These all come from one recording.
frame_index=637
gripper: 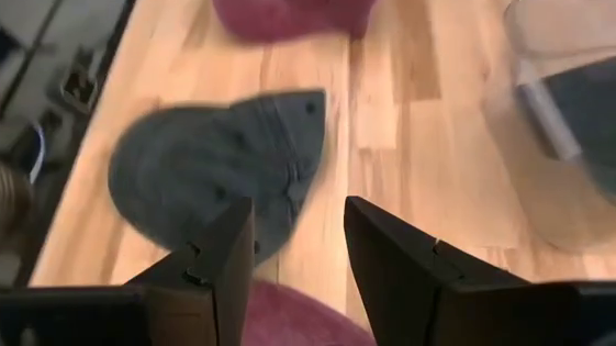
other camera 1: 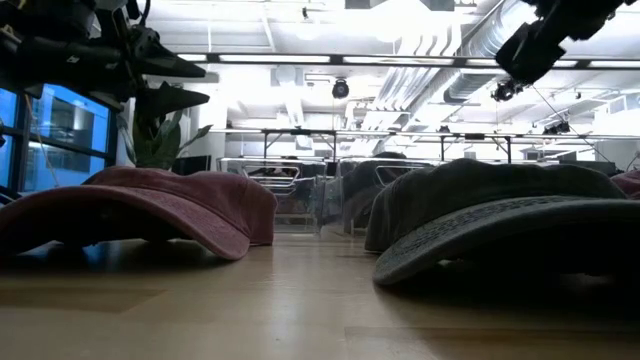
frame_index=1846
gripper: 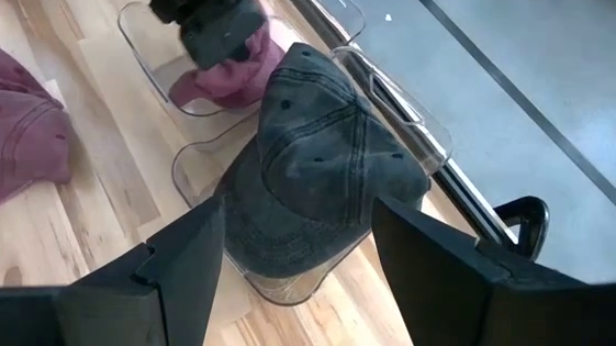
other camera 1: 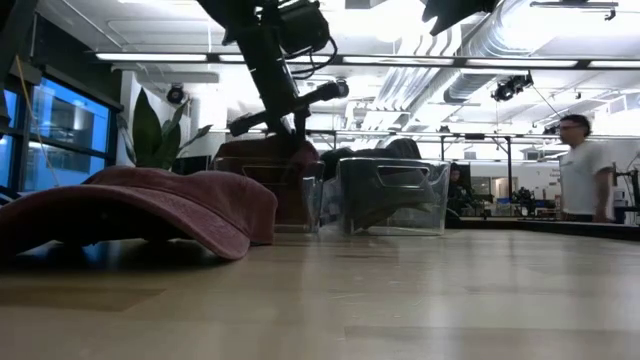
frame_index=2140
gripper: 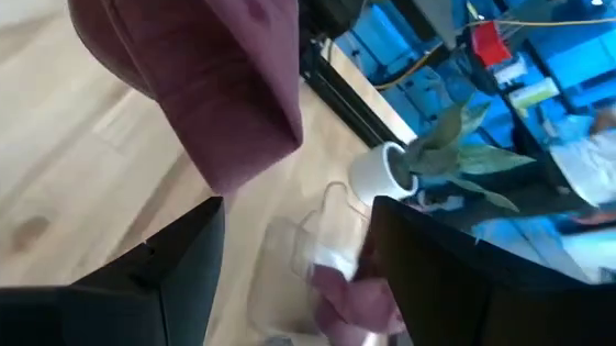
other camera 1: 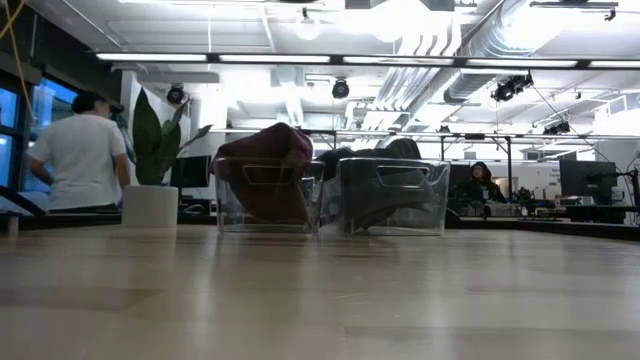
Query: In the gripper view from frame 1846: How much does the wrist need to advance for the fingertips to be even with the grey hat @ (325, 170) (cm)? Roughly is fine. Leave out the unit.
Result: 17
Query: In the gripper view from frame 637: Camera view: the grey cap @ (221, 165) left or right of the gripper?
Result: left
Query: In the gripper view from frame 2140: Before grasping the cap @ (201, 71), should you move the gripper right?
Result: No.
